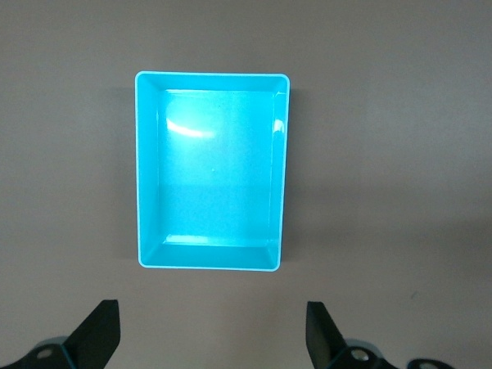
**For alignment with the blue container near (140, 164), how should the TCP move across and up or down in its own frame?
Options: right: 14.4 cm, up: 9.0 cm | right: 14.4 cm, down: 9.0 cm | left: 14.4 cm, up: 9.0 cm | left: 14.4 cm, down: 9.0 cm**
left: 14.4 cm, up: 9.0 cm

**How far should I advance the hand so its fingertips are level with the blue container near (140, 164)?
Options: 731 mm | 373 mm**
373 mm

